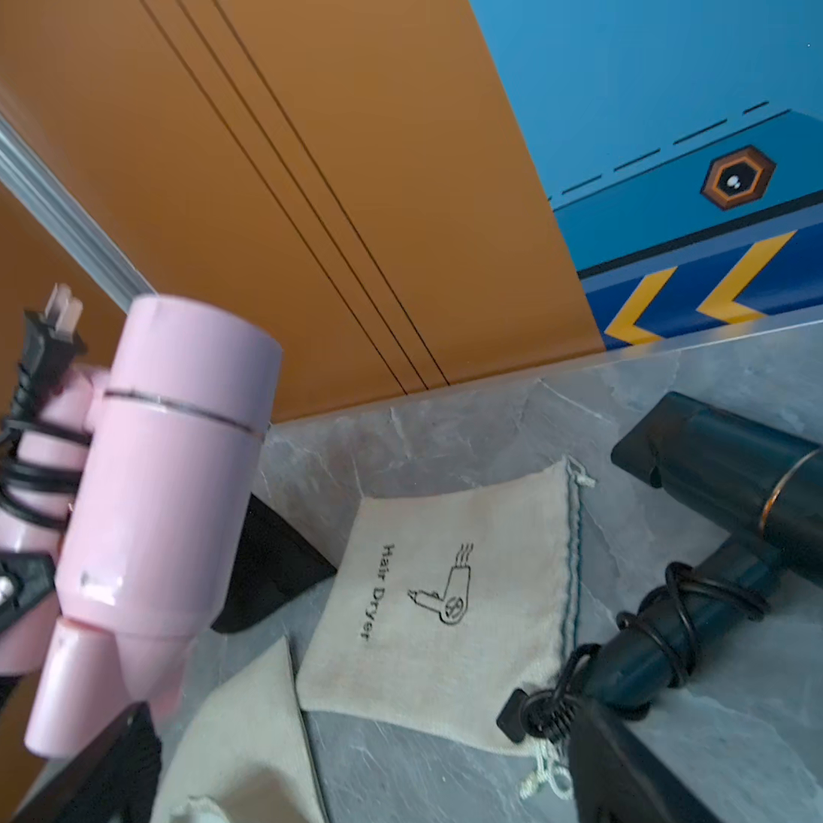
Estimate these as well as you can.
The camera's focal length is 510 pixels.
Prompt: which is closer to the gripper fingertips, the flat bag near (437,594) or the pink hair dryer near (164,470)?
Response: the pink hair dryer

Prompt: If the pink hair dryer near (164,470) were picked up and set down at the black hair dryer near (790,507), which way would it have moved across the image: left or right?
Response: right

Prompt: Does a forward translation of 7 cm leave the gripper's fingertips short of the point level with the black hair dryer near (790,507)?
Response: yes

